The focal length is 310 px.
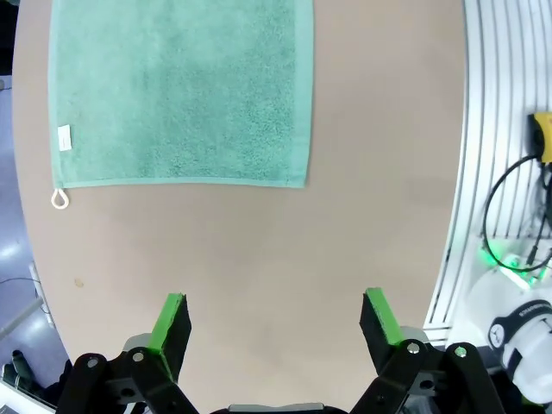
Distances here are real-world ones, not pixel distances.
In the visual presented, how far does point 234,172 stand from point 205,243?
92 millimetres

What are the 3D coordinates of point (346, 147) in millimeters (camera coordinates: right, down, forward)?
(74, -67, 306)

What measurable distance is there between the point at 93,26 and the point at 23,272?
2.096 m

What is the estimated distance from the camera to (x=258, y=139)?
1.028ft

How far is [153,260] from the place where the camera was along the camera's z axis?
1.224 feet

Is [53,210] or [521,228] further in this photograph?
[521,228]

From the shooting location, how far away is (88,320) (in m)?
0.428

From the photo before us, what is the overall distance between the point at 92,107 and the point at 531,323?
0.657m

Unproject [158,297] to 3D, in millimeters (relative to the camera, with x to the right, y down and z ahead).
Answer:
(-154, 112, 391)

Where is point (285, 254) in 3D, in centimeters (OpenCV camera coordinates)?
(1.4, 4.6, 34.9)

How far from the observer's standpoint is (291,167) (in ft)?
1.043

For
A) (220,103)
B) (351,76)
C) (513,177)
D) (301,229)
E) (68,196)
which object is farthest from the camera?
(513,177)

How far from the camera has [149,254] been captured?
0.371 metres

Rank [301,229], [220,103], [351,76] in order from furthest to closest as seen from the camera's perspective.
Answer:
1. [301,229]
2. [220,103]
3. [351,76]

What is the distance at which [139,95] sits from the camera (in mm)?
311

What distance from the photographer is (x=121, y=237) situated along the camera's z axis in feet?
1.211

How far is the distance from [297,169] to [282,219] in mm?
57

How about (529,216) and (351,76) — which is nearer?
(351,76)

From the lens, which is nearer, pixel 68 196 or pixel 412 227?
pixel 412 227

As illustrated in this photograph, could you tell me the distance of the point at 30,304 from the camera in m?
1.478

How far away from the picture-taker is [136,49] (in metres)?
0.295

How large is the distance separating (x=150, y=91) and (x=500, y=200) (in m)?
0.543

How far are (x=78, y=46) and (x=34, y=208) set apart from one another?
247mm
